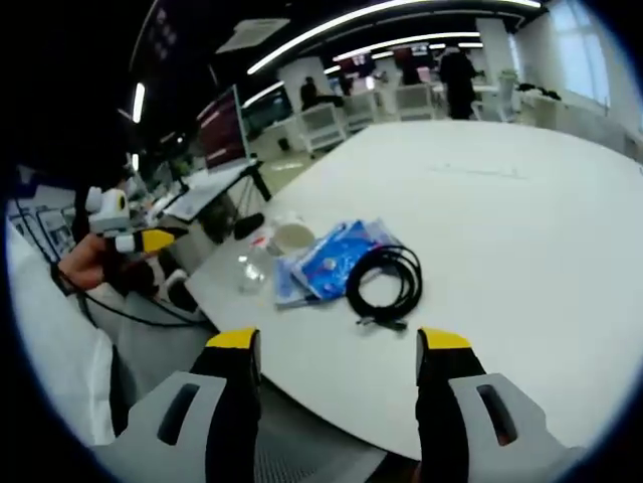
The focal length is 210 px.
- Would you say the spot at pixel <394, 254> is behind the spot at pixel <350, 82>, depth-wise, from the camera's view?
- no
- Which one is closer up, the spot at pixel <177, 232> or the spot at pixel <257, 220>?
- the spot at pixel <177, 232>
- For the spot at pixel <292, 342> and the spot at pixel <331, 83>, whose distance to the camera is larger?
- the spot at pixel <331, 83>
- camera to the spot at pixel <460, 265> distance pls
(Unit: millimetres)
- about 264 millimetres
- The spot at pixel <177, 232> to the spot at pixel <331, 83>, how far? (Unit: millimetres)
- about 4116 millimetres
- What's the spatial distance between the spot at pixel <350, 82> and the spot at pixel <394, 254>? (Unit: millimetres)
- about 3759 millimetres
